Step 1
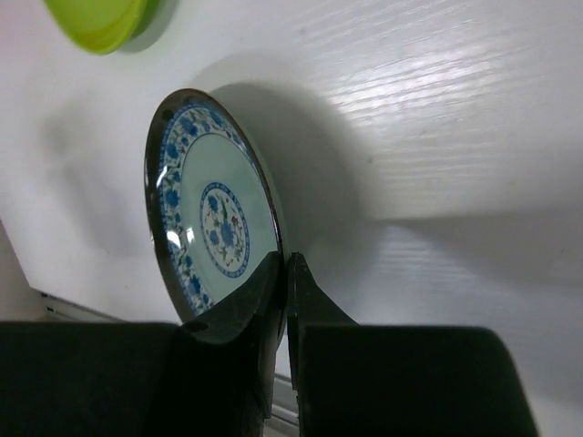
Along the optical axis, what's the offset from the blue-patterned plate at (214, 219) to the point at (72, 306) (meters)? 0.33
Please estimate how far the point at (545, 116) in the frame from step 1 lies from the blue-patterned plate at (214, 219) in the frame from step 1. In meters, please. 0.16
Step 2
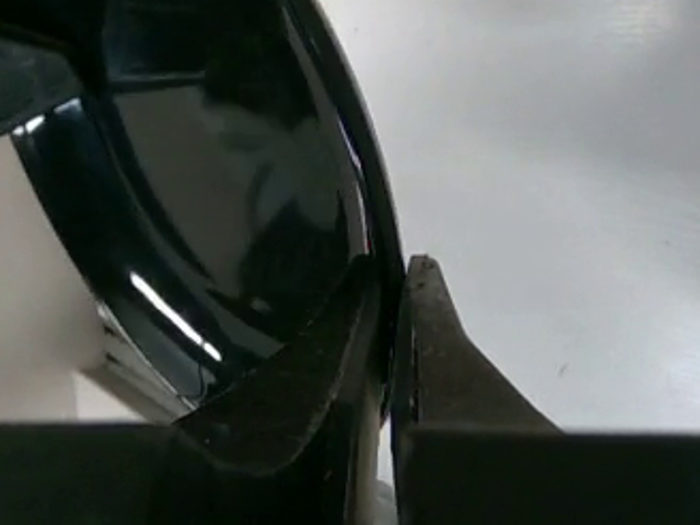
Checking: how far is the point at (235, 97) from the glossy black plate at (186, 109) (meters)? 0.02
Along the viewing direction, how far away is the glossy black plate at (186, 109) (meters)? 0.20
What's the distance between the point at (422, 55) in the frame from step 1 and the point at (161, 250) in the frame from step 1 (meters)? 0.19
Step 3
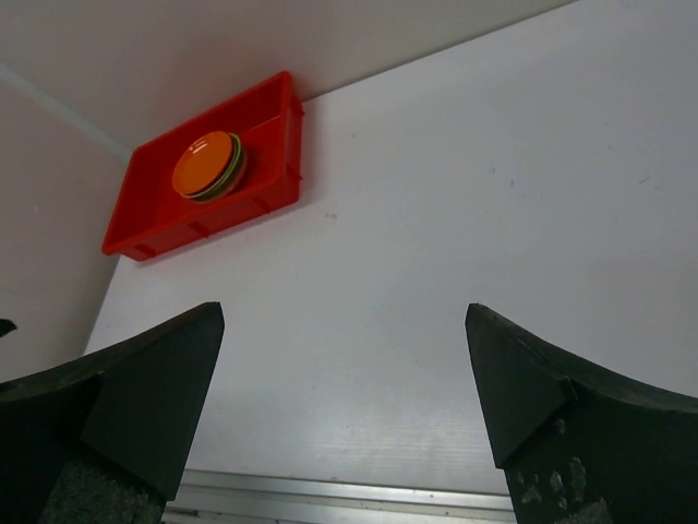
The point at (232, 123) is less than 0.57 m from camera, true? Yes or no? No
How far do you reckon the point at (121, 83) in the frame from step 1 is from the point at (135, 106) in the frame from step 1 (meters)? 0.02
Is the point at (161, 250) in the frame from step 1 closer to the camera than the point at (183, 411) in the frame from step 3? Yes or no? No
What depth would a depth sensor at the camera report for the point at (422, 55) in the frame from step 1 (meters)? 0.13
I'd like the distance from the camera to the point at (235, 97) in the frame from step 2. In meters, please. 0.18
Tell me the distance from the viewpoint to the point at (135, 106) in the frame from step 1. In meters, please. 0.25
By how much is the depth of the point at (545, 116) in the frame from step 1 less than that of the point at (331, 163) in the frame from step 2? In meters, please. 0.06
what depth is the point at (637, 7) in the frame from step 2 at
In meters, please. 0.31
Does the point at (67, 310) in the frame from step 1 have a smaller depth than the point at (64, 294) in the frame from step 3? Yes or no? Yes
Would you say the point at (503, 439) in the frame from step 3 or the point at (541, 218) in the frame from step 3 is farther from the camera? point at (541, 218) in the frame from step 3
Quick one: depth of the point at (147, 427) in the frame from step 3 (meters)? 0.10
